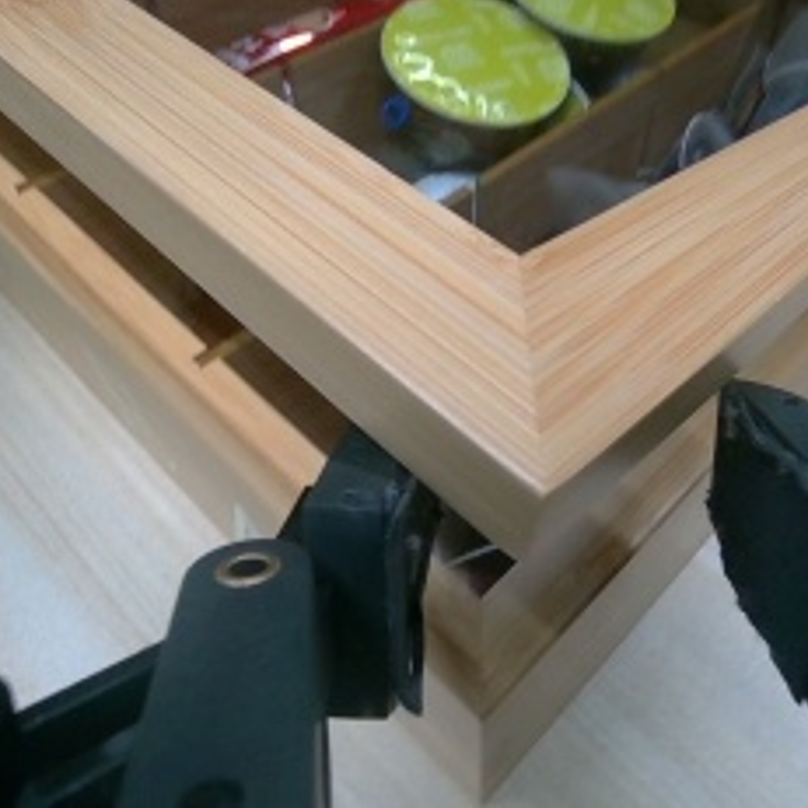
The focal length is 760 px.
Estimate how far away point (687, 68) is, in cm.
21.1
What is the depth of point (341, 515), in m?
0.072
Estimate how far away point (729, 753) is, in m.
0.170
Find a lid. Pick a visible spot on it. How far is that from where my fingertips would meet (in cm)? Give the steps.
Where the fingertips would meet: pixel (569, 431), depth ≈ 11.2 cm
Lid: pixel (470, 57), depth ≈ 20.9 cm
Forward = object depth - fingertip depth = 20.9 - 11.2 = 9.7 cm
Right of the fingertips ≈ -2.0 cm
Down from the fingertips ≈ -9.7 cm
Straight-line distance = √(forward² + right² + down²) = √(9.7² + (-2.0)² + (-9.7)²) = 13.9 cm
